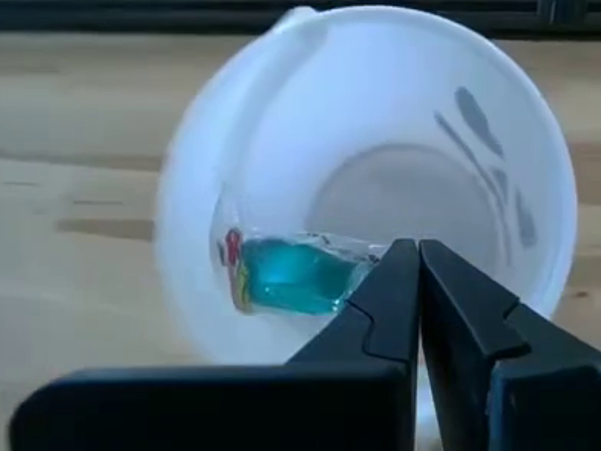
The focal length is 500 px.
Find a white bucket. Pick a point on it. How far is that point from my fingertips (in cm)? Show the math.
Where the fingertips would meet: pixel (425, 259), depth ~ 10.9 cm
White bucket: pixel (362, 83), depth ~ 21.9 cm
Forward = object depth - fingertip depth = 21.9 - 10.9 = 11.0 cm
Right of the fingertips ~ -1.7 cm
Down from the fingertips ~ -5.9 cm
Distance = sqrt(forward**2 + right**2 + down**2) = sqrt(11.0**2 + (-1.7)**2 + (-5.9)**2) = 12.6 cm
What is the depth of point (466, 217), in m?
0.270
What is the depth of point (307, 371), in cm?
3.5
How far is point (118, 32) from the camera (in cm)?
34.6
